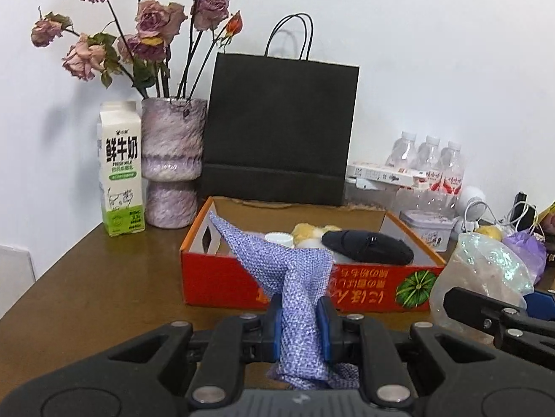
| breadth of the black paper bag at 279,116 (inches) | 9.8 |
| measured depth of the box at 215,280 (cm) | 33.6 |
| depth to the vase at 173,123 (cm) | 47.8 |
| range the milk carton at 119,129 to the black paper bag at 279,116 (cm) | 27.3 |
